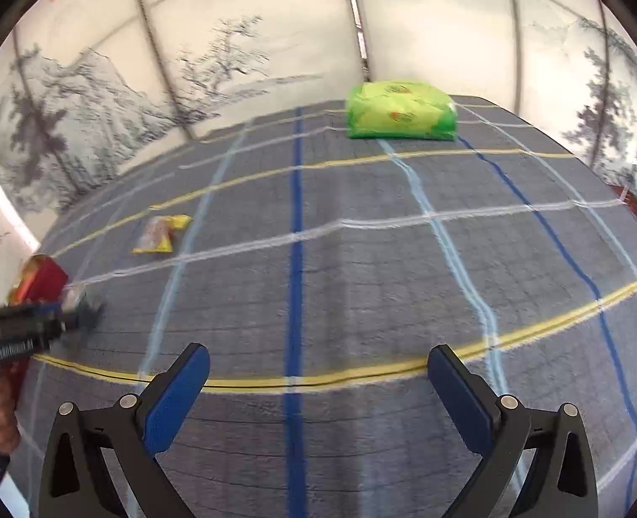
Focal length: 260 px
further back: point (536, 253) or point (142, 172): point (142, 172)
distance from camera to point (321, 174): 25.4 cm
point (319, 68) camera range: 50.8 cm
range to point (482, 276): 14.1 cm
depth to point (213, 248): 20.7 cm
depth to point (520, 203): 17.9 cm
